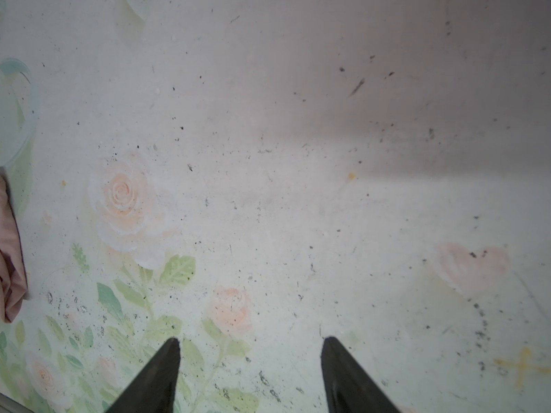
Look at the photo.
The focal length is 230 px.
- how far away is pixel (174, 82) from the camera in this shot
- 183 mm from the camera.
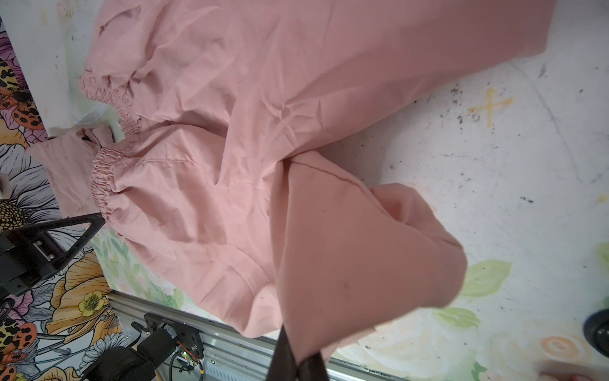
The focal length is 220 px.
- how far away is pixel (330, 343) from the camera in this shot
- 76 mm from the camera.
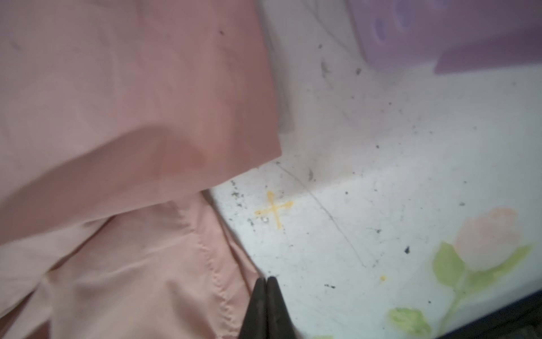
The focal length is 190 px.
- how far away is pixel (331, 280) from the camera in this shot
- 144 mm from the camera.
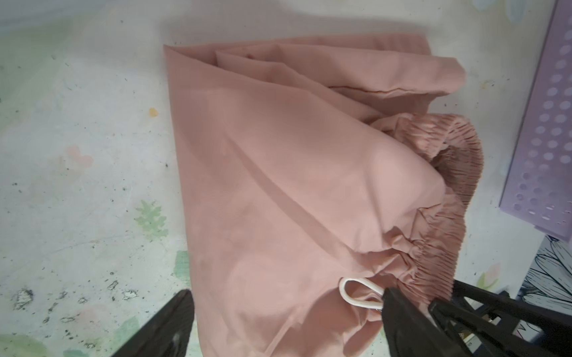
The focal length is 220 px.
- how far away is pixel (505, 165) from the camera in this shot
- 319 mm from the camera.
